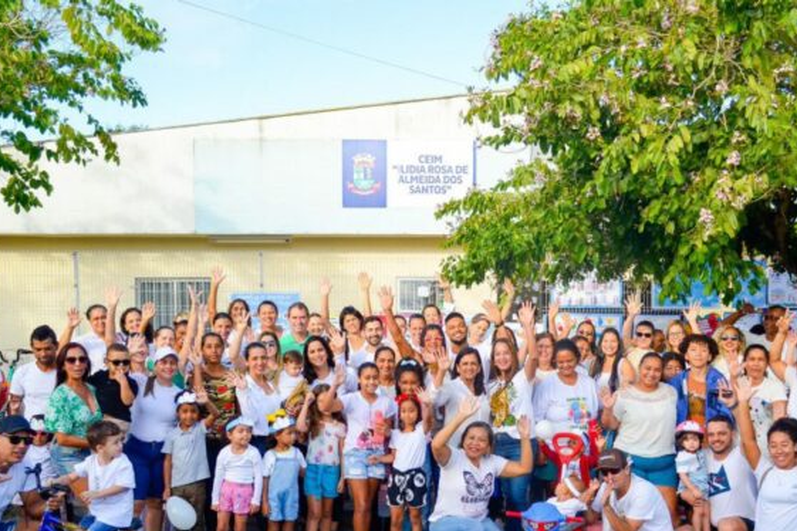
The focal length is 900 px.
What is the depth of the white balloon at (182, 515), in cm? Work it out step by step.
Opposite edges: (178, 495), (178, 530)
Physical size ≈ 22.4 cm
Apparent size = 530 - 495 = 35 px
Depth = focal length * physical size / apparent size = 900 * 22.4 / 35 = 576.0 cm
